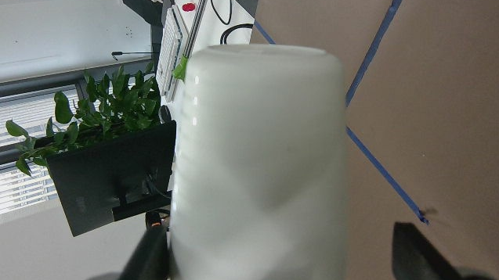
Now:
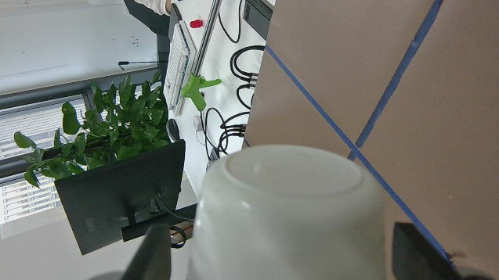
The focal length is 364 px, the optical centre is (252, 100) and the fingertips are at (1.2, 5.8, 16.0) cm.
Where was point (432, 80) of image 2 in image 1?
[407, 43]
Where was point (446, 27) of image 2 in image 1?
out of view
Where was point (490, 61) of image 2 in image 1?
[459, 21]
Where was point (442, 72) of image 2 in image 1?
[416, 35]
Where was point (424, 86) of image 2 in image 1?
[400, 50]
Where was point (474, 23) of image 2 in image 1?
out of view
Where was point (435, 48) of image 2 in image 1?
[411, 12]
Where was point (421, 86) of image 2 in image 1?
[398, 50]
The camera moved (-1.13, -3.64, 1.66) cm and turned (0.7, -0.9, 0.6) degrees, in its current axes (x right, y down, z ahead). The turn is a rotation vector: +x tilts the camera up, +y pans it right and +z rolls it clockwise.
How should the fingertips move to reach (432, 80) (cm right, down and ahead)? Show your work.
Match in image 1: (407, 43)
Lens distortion: small
With the camera's turn undone = (407, 43) rotated by (-0.7, 0.9, -0.6) degrees = (413, 46)
Parallax in y = 46 − 80 = -34 px
Pixels from centre = 46 − 100 = -54 px
Depth = (focal length × move down − pixels from centre × move ahead) / parallax = (364 × (-3.64) − (-54) × 1.66) / (-34) = (-1324.96 − (-89.64)) / (-34) = -1235.32 / (-34) = 36.3 cm
Right of the camera = (x − centre x) × depth / focal length = (432 − 252) × 36.3 / 364 = 18.0 cm
Down from the camera = (y − centre y) × depth / focal length = (80 − 100) × 36.3 / 364 = -2.0 cm
Offset = (right, down, depth) − fingertips = (18.0, -2.0, 36.3) − (1.2, 5.8, 16.0) = (16.8, -7.8, 20.3) cm
Between the fingers? no
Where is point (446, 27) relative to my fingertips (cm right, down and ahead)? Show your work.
Match in image 1: out of view, so can't triangulate
Estimated depth ≈ 32.9 cm
Right of the camera = (x − centre x) × depth / focal length = (446 − 252) × 32.9 / 364 = 17.5 cm
Down from the camera = (y − centre y) × depth / focal length = (27 − 100) × 32.9 / 364 = -6.6 cm
Offset = (right, down, depth) − fingertips = (17.5, -6.6, 32.9) − (1.2, 5.8, 16.0) = (16.3, -12.4, 16.9) cm
Between the fingers? no
